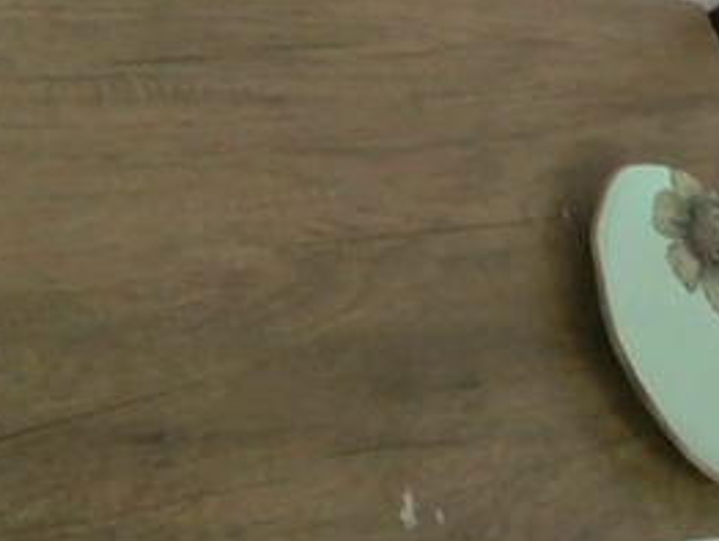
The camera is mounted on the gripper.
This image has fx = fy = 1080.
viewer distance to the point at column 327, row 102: 50.6 cm
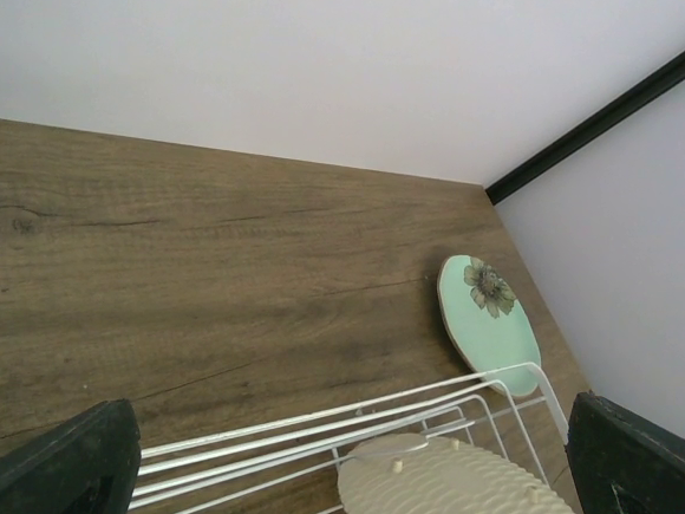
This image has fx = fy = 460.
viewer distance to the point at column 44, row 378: 28.1 cm
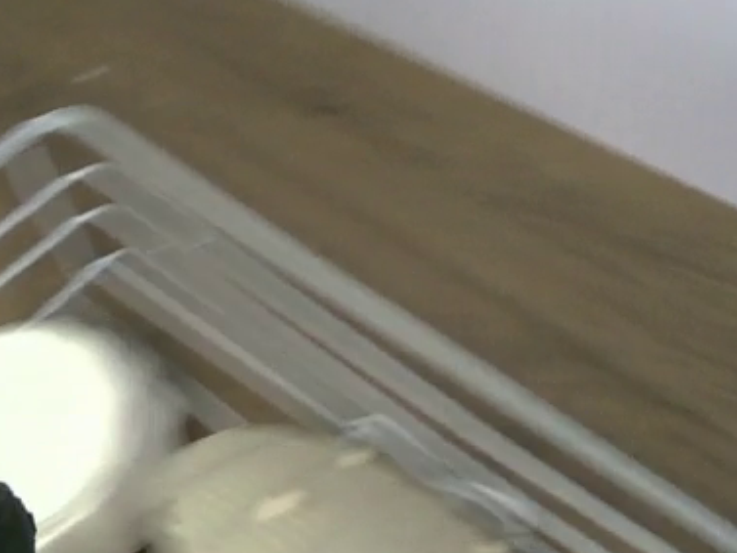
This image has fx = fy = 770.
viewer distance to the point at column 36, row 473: 34.3 cm
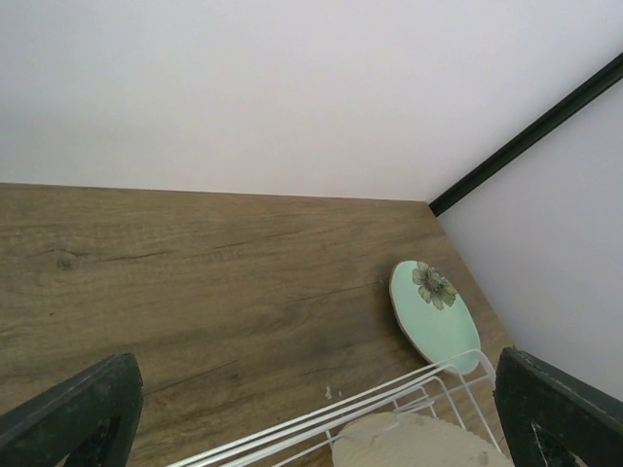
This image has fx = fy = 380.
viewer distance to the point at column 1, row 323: 29.5 cm
